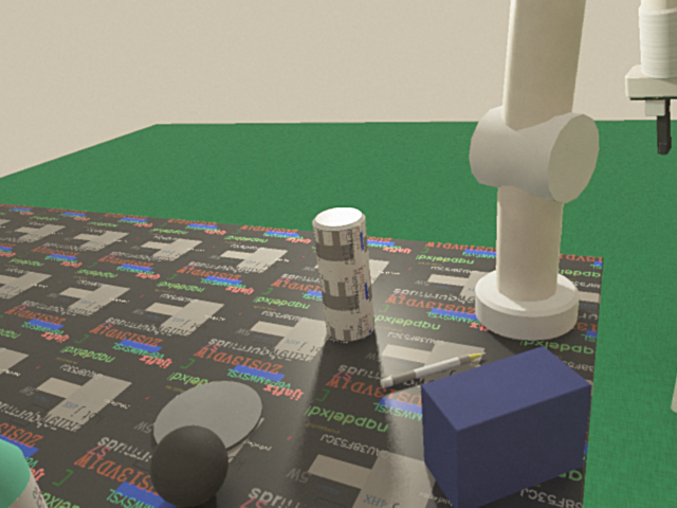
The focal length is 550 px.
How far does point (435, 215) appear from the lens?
2.872m

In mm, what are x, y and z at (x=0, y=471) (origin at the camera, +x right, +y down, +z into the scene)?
(-199, 128, 321)

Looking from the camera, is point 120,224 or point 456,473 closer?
point 456,473

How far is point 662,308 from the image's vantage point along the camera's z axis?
189.6cm

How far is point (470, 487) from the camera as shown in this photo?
0.371m

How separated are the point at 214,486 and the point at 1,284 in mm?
597

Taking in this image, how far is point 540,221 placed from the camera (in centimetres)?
51.2

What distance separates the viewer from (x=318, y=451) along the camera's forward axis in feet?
1.457

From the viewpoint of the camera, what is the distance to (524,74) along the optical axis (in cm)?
46.9

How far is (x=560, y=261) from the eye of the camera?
69.1 cm

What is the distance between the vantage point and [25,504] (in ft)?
1.097

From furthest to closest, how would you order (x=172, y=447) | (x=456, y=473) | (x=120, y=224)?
(x=120, y=224), (x=172, y=447), (x=456, y=473)

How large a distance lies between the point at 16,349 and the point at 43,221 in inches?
19.29

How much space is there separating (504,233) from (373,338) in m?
0.171

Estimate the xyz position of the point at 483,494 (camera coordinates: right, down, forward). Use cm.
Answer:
(10.0, 16.6, 37.8)

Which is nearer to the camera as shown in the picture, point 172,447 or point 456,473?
point 456,473

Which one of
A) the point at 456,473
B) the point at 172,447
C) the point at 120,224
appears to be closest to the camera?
the point at 456,473

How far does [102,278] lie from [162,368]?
0.920ft

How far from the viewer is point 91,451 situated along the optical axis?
0.470 m

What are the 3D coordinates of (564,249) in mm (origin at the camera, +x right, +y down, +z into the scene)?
(975, -21, 2373)

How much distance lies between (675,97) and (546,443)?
0.486 meters

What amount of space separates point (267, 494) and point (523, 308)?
0.974ft
